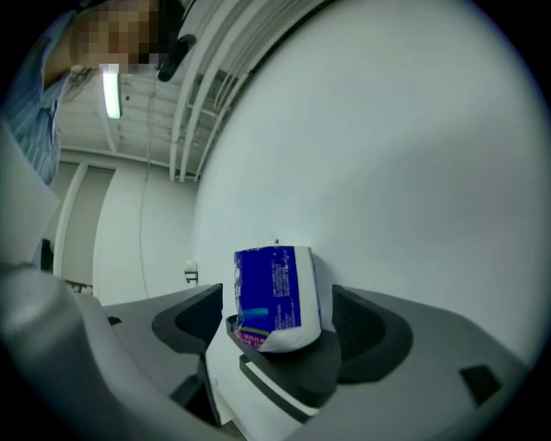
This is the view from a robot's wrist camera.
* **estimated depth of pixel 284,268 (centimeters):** 11.7
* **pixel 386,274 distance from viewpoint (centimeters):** 9.6
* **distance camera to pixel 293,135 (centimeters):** 24.3
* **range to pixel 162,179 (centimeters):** 168.9
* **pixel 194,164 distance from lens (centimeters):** 172.9
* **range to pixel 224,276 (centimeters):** 42.2
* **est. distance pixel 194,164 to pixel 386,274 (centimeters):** 231.5
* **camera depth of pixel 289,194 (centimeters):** 22.4
